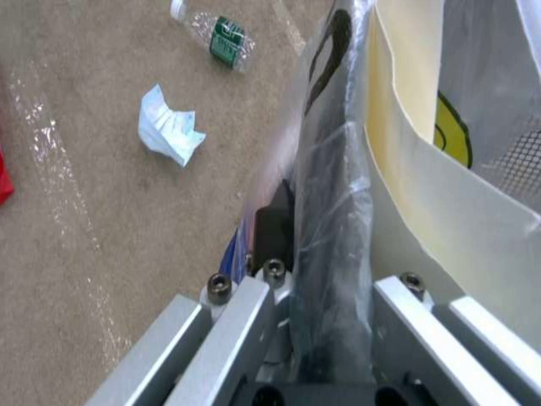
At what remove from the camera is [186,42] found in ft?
1.906

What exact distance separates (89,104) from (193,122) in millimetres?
175

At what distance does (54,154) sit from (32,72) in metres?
0.127

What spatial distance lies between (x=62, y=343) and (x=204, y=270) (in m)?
0.201

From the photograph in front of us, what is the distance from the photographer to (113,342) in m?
0.384

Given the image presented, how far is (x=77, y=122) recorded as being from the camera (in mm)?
458

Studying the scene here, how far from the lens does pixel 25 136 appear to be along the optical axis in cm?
42.7

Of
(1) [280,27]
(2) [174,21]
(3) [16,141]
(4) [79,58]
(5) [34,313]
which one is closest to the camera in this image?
(5) [34,313]

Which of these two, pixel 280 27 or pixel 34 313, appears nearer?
pixel 34 313

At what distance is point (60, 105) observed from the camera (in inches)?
18.03

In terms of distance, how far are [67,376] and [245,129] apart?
413 millimetres

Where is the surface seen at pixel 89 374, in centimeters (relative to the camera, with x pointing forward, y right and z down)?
(36.5, -24.2, 17.3)

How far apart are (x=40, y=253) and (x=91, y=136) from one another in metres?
0.158

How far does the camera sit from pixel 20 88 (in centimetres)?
44.6

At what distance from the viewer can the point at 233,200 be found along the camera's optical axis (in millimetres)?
506

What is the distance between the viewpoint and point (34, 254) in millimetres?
385

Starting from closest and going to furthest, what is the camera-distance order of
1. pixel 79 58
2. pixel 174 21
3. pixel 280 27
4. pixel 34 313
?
pixel 34 313 → pixel 79 58 → pixel 174 21 → pixel 280 27

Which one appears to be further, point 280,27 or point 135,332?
point 280,27

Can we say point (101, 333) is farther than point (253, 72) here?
No

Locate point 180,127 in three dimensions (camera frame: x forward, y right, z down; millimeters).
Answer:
(513, -167, -106)

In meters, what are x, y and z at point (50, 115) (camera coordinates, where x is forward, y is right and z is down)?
(0.448, -0.363, -0.109)

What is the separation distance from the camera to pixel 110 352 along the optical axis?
0.379 m

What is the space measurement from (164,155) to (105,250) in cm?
15.4
